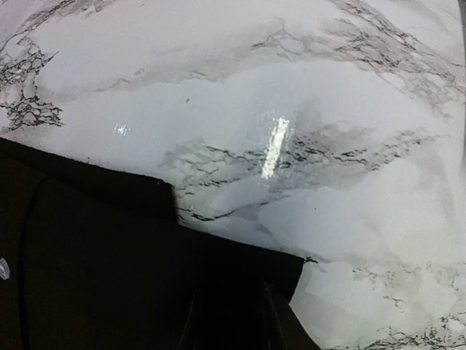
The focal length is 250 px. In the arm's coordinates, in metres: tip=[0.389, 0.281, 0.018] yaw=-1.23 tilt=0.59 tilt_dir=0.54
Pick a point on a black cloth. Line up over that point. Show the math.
Black cloth: pixel (109, 275)
Spot straight below the gripper: (229, 300)
Error right in the image ≈ -0.049 m
Error up in the image ≈ 0.010 m
Image right, in the arm's axes = (cos(yaw), sin(yaw)) = (cos(-1.23), sin(-1.23)) = (0.334, -0.942)
Image up, in the arm's axes = (-sin(yaw), cos(yaw)) = (0.942, 0.334)
Move = error right × image right + error up × image up = -0.049 × (0.334, -0.942) + 0.010 × (0.942, 0.334) = (-0.007, 0.049) m
Goal = tip + move = (0.389, 0.281) + (-0.007, 0.049) = (0.382, 0.330) m
Length of the move = √((-0.007)² + 0.049²) = 0.049 m
Lined up to begin with (within 0.02 m)? 0.049 ≥ 0.02, so no
